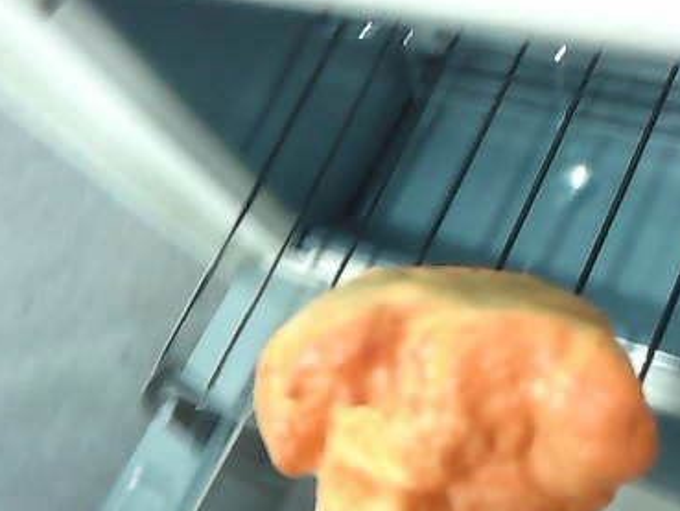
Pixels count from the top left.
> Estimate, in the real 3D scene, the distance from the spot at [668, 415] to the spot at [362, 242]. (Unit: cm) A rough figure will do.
12
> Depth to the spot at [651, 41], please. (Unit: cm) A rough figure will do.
8
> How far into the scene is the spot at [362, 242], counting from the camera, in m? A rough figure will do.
0.29
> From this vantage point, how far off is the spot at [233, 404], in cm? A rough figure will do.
28
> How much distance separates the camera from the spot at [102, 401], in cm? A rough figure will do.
36
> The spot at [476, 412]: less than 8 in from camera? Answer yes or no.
yes
